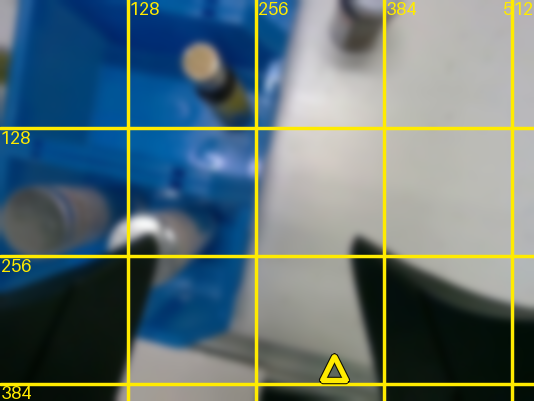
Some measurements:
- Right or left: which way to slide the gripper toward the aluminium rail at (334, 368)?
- right
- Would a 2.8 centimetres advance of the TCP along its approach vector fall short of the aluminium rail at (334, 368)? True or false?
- False
